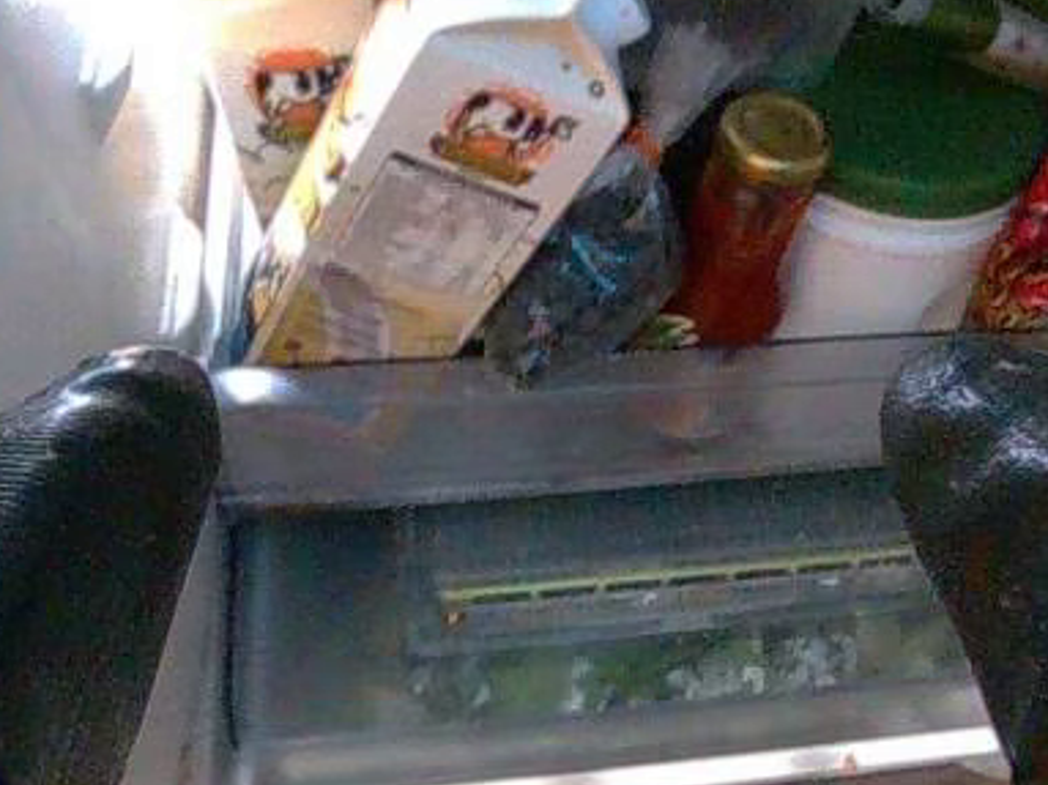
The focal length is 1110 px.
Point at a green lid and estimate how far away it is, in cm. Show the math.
Position in the image: (937, 138)
Edge pixels: (816, 87), (1023, 188)
Apparent size = √((1023 − 816)² + (188 − 87)²) = 230 px
True size ≈ 8.0 cm
Depth = focal length × true size / apparent size = 1110 × 8.0 / 230 = 38.6 cm
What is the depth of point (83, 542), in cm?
7.4
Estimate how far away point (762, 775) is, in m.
0.43
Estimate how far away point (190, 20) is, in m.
0.39
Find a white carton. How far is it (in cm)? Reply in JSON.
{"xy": [474, 116], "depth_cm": 32.2}
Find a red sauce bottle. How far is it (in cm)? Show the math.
Position in the image: (773, 146)
Edge pixels: (691, 203), (792, 235)
Apparent size = √((792 − 691)² + (235 − 203)²) = 106 px
True size ≈ 3.7 cm
Depth = focal length × true size / apparent size = 1110 × 3.7 / 106 = 38.7 cm
